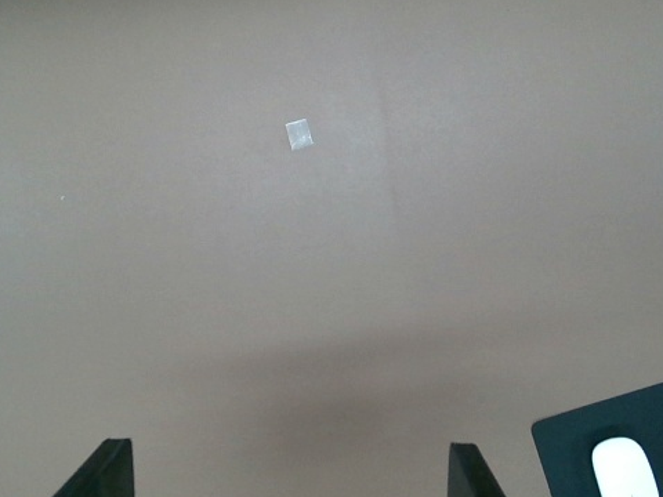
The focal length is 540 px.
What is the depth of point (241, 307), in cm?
60.2
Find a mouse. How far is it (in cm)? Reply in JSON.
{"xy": [620, 465], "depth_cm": 57.2}
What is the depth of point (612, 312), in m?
0.580
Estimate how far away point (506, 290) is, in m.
0.585
